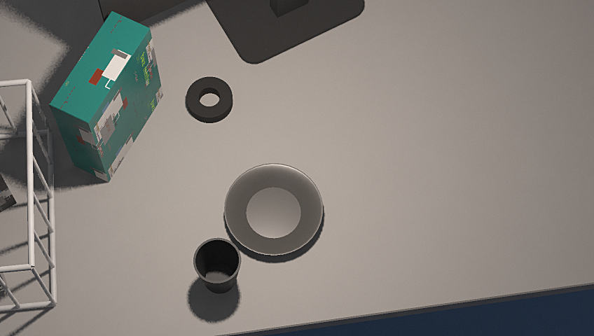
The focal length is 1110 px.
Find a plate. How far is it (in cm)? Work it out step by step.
Position in the image: (273, 208)
Edges: (240, 175), (307, 242)
Size in the image = √((307 − 240)² + (242 − 175)²) = 95 px
Physical size ≈ 14.1 cm
Distance = focal length × physical size ÷ size in the image = 1110 × 14.1 ÷ 95 = 164.7 cm
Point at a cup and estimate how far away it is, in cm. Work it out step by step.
Position in the image: (217, 264)
Edges: (204, 241), (233, 285)
Size in the image = √((233 − 204)² + (285 − 241)²) = 53 px
Physical size ≈ 7.2 cm
Distance = focal length × physical size ÷ size in the image = 1110 × 7.2 ÷ 53 = 150.8 cm
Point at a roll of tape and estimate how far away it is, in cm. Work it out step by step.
Position in the image: (209, 88)
Edges: (186, 99), (232, 99)
Size in the image = 232 − 186 = 46 px
Physical size ≈ 6.8 cm
Distance = focal length × physical size ÷ size in the image = 1110 × 6.8 ÷ 46 = 164.1 cm
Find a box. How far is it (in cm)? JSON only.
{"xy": [108, 96], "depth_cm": 148.4}
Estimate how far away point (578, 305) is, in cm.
243.2
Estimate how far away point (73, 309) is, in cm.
156.0
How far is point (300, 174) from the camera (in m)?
1.63
